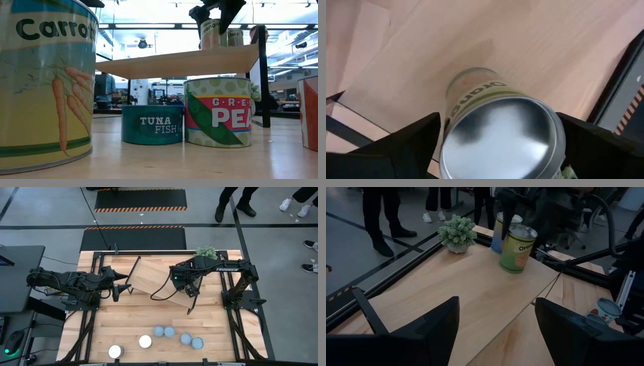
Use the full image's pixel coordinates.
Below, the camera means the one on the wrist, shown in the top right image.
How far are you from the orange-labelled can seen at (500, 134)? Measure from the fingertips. 1.5 cm
